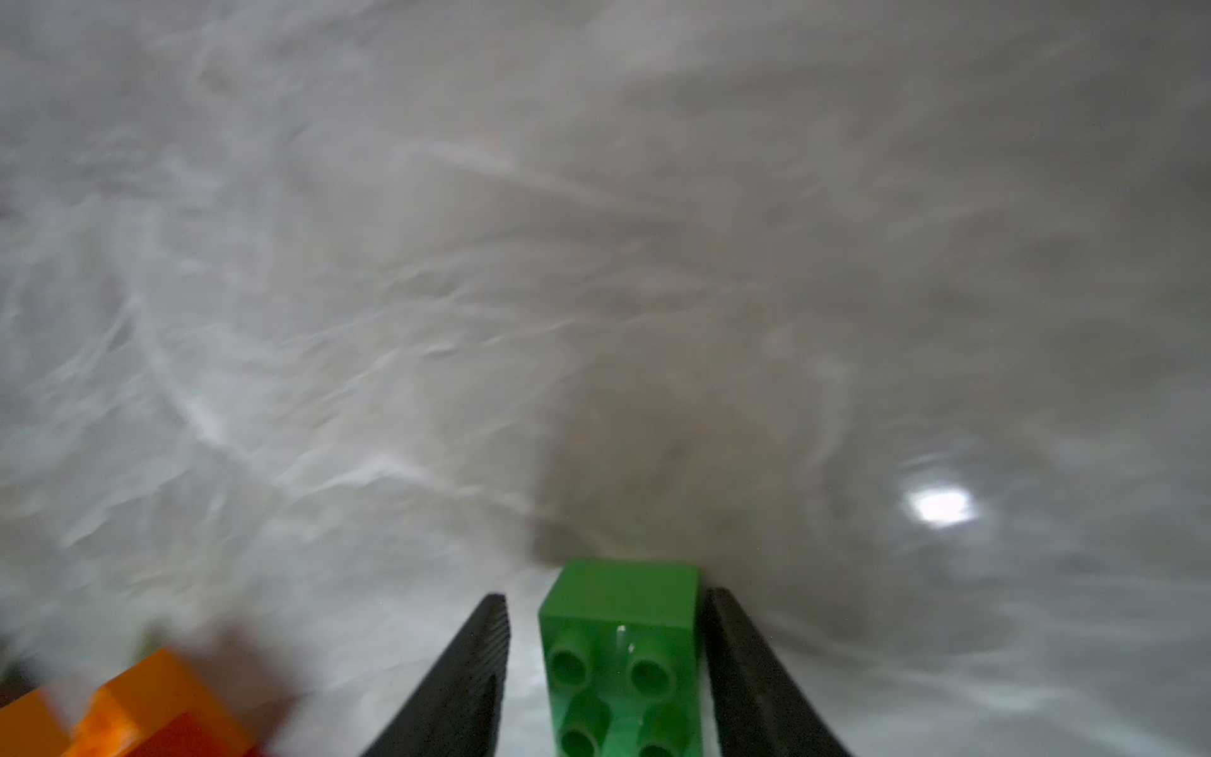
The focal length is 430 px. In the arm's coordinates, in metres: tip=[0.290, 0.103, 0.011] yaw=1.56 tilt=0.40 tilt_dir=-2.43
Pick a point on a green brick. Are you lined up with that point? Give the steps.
Green brick: at (624, 657)
Where the gripper would land: (605, 619)
Gap right in the picture ≈ 0.007 m
Gap up in the picture ≈ 0.003 m
Picture right, in the arm's axes = (cos(yaw), sin(yaw)) = (cos(1.56), sin(1.56)) = (0.011, 1.000)
Picture up, in the arm's axes = (-sin(yaw), cos(yaw)) = (-1.000, 0.011)
Move = gap right × picture right + gap up × picture up = 0.007 × (0.011, 1.000) + 0.003 × (-1.000, 0.011) = (-0.003, 0.007) m
New position = tip + move = (0.290, 0.103) + (-0.003, 0.007) = (0.287, 0.110) m
Distance to move = √((-0.003)² + 0.007²) = 0.008 m
Lined up (within 0.02 m)? 0.008 < 0.02, so yes
